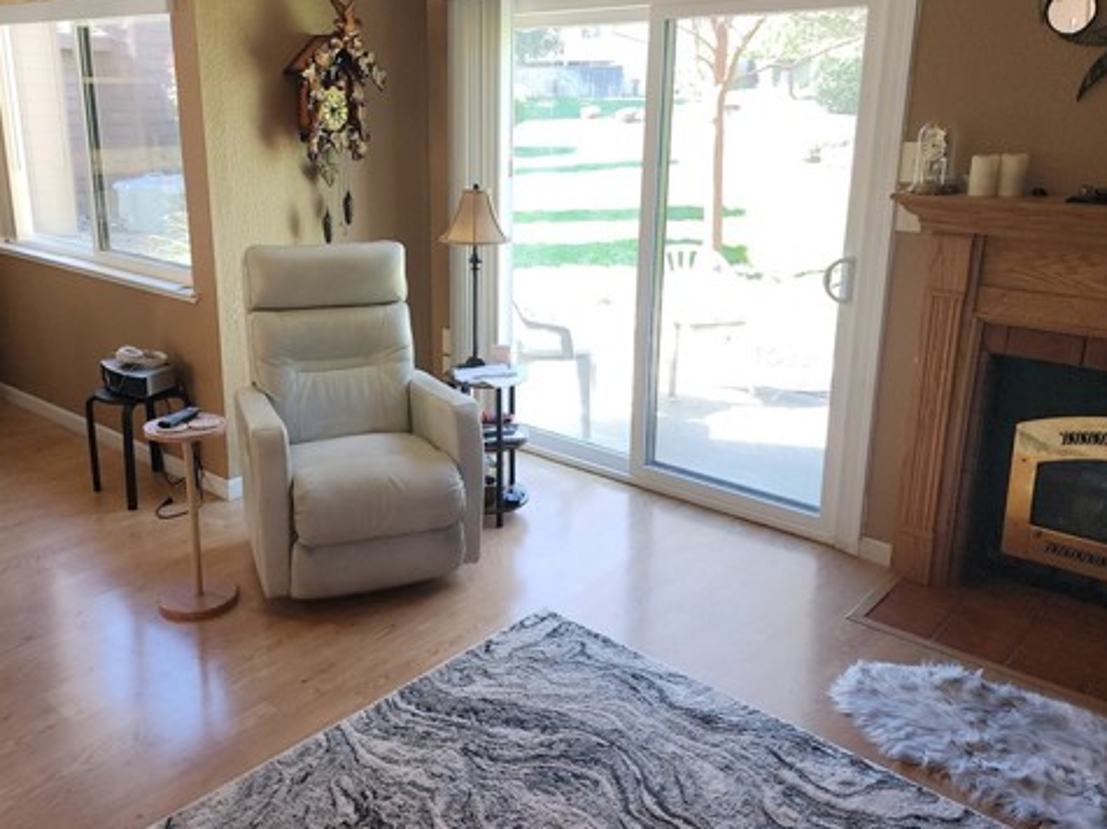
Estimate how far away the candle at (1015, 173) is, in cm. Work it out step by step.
Edges: (1015, 153), (1011, 198)
Physical size: about 13.5 cm
Size in pixels = sqrt((1015 - 1011)^2 + (198 - 153)^2) = 45 px
Focal length: about 990 px
Depth = focal length * physical size / size in pixels = 990 * 13.5 / 45 = 297.0 cm
